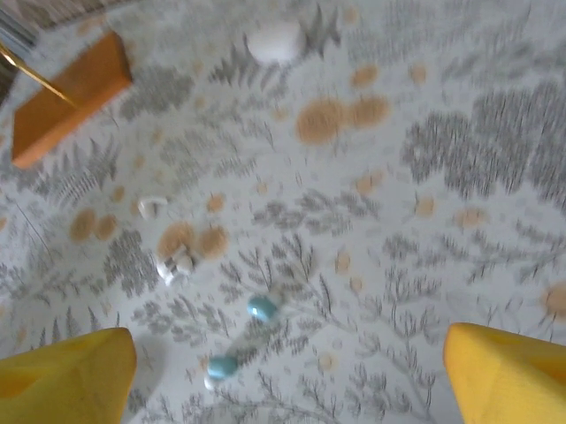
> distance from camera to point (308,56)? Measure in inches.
approximately 13.4 inches
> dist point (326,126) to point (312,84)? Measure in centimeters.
approximately 5.3 centimeters
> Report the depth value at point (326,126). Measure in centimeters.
approximately 30.0 centimeters
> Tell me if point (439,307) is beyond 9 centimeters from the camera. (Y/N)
Y
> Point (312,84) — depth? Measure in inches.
approximately 12.7 inches
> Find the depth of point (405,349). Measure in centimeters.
approximately 21.3 centimeters
